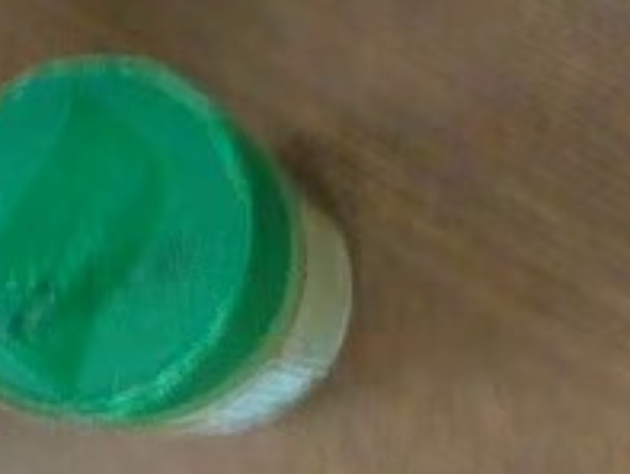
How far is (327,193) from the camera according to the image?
0.862 feet

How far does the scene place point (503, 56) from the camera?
0.26 meters

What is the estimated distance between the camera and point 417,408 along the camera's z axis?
0.812 ft

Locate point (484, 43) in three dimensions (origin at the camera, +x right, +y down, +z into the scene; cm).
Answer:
(4.2, -4.8, 26.0)

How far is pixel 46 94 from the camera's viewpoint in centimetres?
19.0

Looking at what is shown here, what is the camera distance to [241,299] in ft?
0.58

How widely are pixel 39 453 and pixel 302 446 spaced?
7.1 cm

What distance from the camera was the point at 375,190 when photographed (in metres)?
0.26

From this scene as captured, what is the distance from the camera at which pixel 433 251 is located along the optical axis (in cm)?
25.4

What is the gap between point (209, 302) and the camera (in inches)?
6.95

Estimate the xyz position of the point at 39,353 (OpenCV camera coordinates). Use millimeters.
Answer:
(-49, 21, 183)

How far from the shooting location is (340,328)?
0.25m

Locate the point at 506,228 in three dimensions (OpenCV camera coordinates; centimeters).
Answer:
(4.6, -0.2, 25.0)
